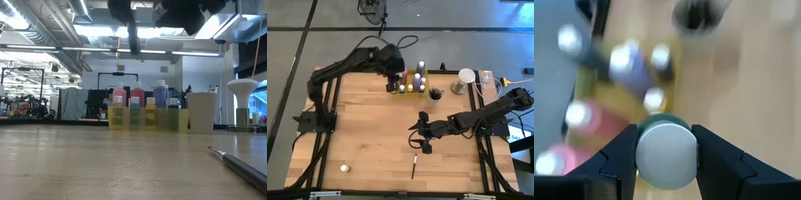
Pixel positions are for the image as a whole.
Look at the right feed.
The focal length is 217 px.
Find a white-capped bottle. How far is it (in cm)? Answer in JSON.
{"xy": [666, 156], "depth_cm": 8.9}
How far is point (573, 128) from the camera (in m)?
0.286
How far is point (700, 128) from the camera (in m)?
0.100
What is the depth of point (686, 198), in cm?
37.0
